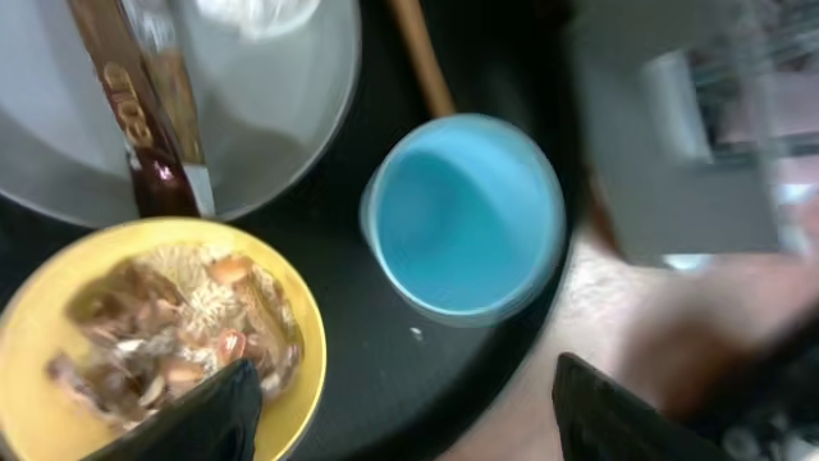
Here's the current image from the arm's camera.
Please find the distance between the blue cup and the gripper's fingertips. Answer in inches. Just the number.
5.2
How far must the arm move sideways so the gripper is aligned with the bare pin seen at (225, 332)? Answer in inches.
can't see any bare pin
